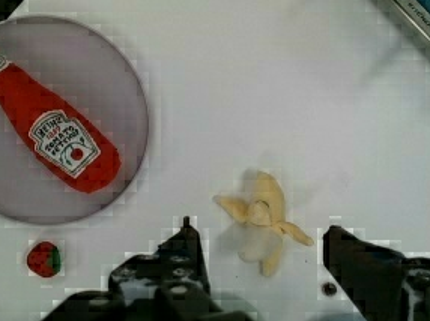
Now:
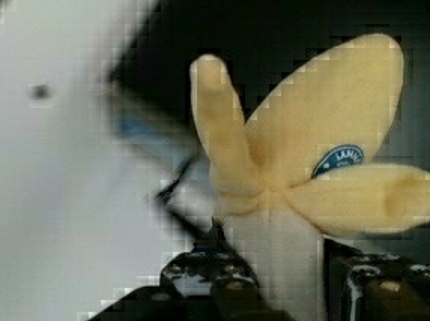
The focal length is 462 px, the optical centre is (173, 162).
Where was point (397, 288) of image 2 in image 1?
on the gripper
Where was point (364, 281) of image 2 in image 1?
on the gripper
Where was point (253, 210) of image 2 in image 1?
moved
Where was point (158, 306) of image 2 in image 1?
on the gripper
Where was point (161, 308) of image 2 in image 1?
on the gripper
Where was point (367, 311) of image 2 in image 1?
on the gripper
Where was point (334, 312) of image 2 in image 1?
on the gripper
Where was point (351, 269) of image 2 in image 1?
on the gripper
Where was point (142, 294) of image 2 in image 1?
on the gripper
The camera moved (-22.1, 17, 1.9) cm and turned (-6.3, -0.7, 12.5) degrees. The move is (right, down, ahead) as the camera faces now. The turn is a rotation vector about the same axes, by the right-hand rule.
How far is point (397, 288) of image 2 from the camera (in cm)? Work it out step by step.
Match in image 1: it moves with the camera, so can't triangulate
Depth ≈ 11.3 cm
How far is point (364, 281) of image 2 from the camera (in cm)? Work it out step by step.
Match in image 1: it moves with the camera, so can't triangulate
Depth ≈ 12.1 cm
